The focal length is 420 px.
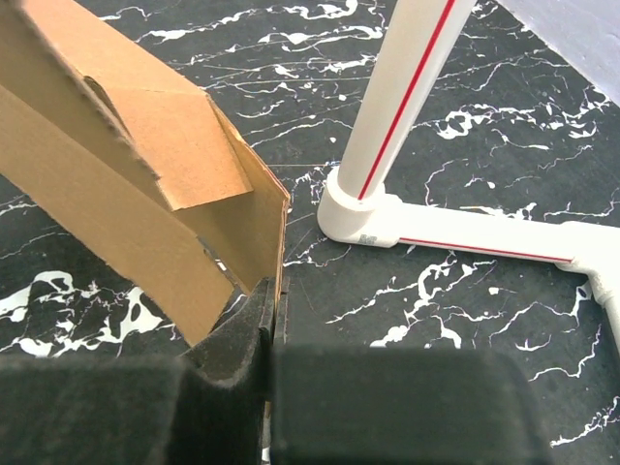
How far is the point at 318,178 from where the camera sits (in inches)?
11.76

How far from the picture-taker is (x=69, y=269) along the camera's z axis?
23.4 cm

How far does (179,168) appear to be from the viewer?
13.1cm

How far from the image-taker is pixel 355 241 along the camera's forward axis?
261 mm

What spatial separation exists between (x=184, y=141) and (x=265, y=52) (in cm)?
25.7

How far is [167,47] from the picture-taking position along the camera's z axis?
1.123 feet

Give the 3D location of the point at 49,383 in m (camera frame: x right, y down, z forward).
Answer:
(-0.020, 0.011, 0.031)

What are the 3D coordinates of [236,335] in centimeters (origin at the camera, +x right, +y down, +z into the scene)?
(-1.6, 2.2, 8.9)

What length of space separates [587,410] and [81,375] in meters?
0.293

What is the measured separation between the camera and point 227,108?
0.318 meters

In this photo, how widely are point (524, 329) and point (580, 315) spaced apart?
4.6cm

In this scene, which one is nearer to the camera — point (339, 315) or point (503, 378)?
point (503, 378)

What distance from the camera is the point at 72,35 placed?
0.442 ft

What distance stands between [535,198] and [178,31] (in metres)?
0.321

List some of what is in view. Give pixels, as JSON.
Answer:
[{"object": "sheet", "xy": [112, 184]}]

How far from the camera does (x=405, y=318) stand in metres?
0.255

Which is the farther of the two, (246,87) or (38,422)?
(246,87)

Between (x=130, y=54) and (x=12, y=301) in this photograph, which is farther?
(x=12, y=301)
